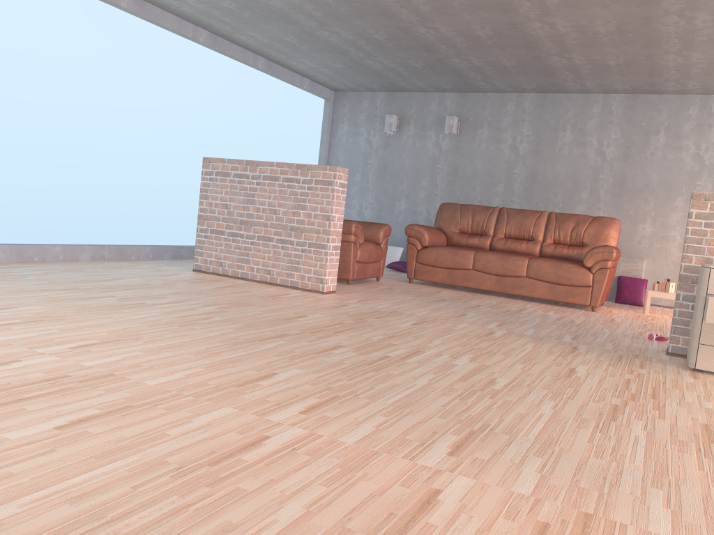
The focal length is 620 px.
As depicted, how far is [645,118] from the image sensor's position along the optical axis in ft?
24.0

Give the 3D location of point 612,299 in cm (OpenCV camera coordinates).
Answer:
(304, 39, 736)

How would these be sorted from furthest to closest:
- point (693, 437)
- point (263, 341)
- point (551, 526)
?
point (263, 341) → point (693, 437) → point (551, 526)

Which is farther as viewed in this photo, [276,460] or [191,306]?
[191,306]

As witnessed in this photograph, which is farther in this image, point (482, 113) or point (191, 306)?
point (482, 113)

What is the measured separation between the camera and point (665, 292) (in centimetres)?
628

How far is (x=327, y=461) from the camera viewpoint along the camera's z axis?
1.68m

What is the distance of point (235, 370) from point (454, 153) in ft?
21.1

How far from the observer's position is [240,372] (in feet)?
8.11

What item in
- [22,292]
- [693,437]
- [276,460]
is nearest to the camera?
[276,460]

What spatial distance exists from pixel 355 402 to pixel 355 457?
51 cm

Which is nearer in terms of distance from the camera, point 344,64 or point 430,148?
point 344,64

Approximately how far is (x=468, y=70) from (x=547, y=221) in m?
1.95

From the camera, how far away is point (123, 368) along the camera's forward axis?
7.71 feet

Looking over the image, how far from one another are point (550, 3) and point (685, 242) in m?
2.17

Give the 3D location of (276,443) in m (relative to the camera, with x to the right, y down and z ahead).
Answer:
(-0.23, 0.50, 1.77)

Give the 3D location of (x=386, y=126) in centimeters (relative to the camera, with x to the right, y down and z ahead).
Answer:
(41, -196, 860)

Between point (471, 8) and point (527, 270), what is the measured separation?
101 inches

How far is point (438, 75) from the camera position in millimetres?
7495

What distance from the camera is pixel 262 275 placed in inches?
212

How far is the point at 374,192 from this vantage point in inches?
351

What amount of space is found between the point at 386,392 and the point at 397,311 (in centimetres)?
220

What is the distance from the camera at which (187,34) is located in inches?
251
